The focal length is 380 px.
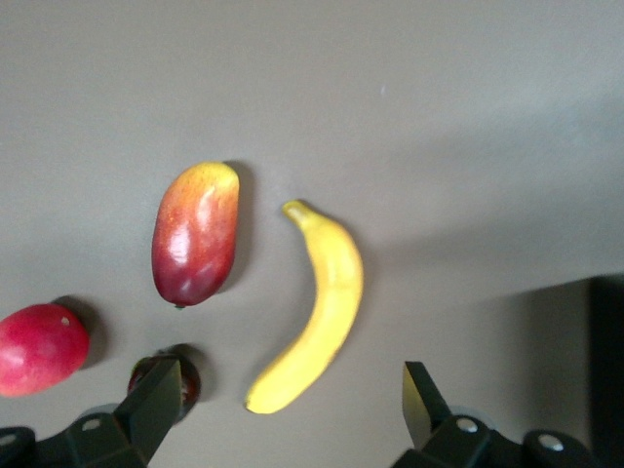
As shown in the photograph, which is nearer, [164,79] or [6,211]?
[164,79]

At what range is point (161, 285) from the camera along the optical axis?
0.984 ft

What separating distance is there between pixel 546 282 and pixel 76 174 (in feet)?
1.397

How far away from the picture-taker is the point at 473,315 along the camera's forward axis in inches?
12.85

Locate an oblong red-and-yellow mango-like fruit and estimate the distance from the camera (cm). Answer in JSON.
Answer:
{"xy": [195, 246], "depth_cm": 28.6}

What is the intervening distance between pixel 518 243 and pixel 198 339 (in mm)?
298

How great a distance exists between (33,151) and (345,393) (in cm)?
36.4

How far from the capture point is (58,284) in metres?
0.363

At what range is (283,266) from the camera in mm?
338

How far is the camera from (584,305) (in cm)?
31.5

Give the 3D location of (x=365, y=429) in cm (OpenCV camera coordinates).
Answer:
(4.7, 18.0, 35.3)

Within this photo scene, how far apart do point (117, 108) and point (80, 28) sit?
0.073 m

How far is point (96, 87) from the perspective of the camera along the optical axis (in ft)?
1.083

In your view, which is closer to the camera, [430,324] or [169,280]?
[169,280]

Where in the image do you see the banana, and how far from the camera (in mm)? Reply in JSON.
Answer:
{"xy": [322, 307], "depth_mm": 301}

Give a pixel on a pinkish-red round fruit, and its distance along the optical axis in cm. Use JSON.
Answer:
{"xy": [39, 349], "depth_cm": 31.1}

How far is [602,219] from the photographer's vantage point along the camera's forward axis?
30.4 centimetres

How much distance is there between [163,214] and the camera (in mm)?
291

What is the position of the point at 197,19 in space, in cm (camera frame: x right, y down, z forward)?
(-9.8, -18.3, 31.3)

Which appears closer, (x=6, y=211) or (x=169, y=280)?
(x=169, y=280)
